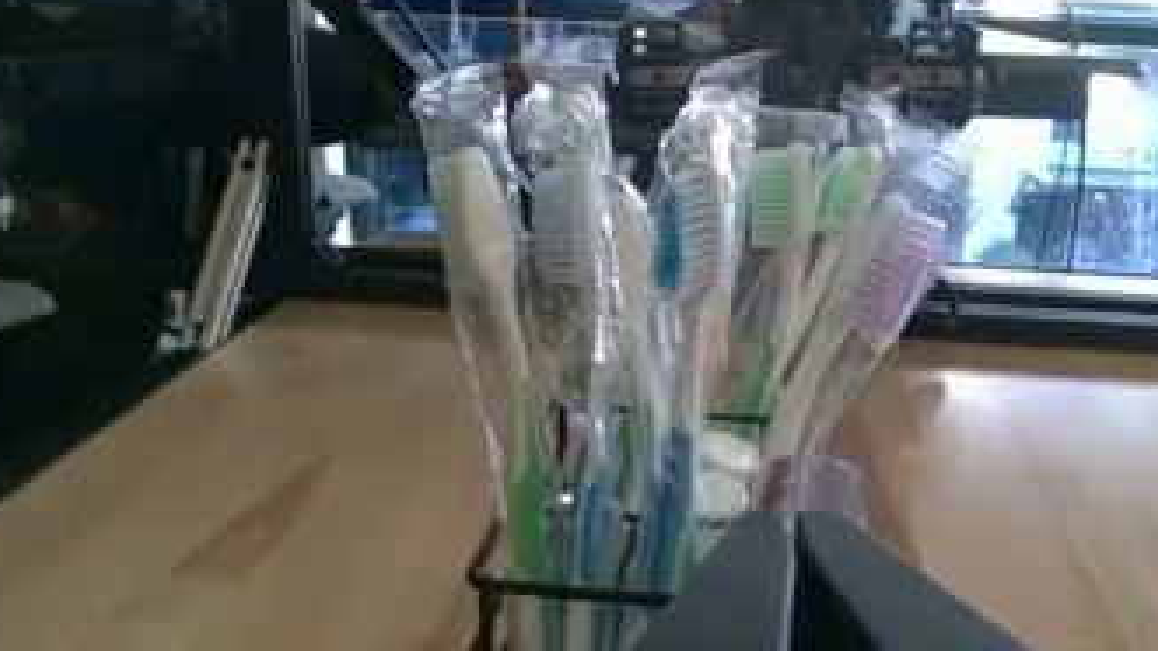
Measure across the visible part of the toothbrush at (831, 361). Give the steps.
Real span ≈ 6.5 cm
Edge pixels: (775, 456), (920, 213)
Span in the image = √((920 − 775)² + (456 − 213)²) = 283 px
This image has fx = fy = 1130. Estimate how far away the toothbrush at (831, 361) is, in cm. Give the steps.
Depth = focal length × real span ÷ span in the image = 1130 × 6.5 ÷ 283 = 26.0 cm
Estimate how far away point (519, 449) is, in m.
0.276
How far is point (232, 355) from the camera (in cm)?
64.2
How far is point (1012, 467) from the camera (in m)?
0.552
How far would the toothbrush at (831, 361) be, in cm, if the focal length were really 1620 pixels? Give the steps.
Depth = focal length × real span ÷ span in the image = 1620 × 6.5 ÷ 283 = 37.2 cm
